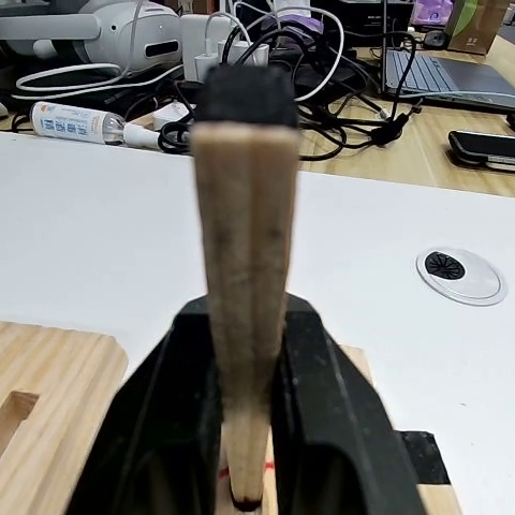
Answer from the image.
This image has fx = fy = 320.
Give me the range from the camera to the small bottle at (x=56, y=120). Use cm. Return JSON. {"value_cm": 35.3}
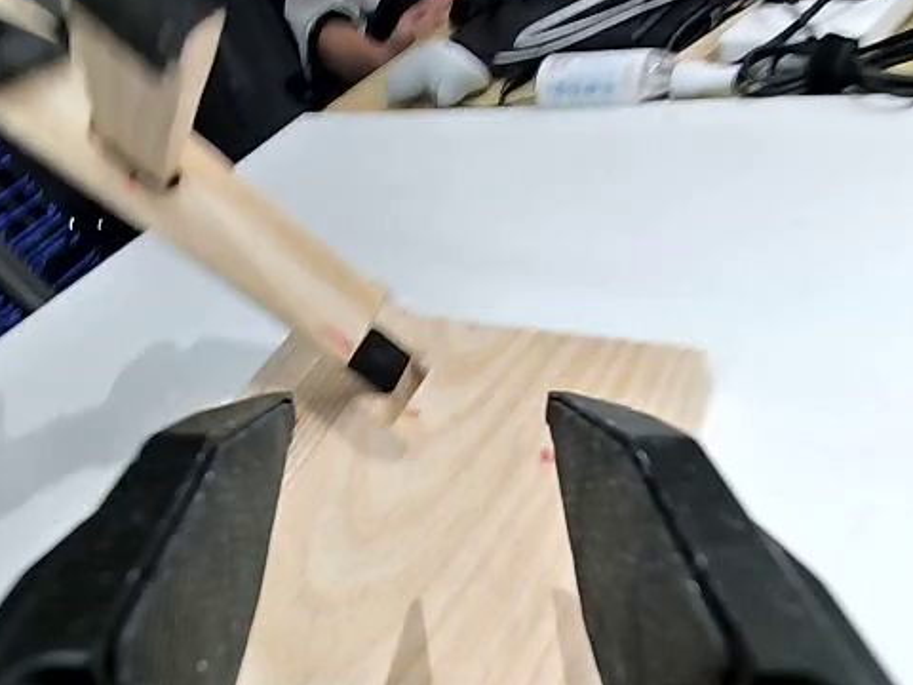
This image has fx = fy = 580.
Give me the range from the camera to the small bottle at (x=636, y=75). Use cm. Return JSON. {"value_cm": 40.4}
